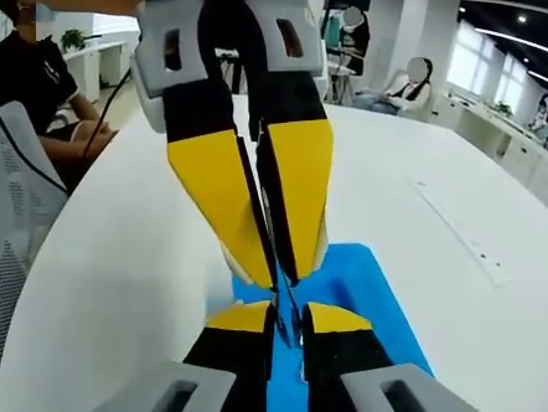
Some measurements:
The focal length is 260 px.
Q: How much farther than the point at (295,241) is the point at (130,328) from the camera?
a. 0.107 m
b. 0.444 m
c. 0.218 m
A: a
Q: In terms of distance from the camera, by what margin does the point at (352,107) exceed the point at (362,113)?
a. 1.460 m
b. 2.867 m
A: a
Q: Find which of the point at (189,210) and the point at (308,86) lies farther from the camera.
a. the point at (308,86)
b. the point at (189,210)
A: b
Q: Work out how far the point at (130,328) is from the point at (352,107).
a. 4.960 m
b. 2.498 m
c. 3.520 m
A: b
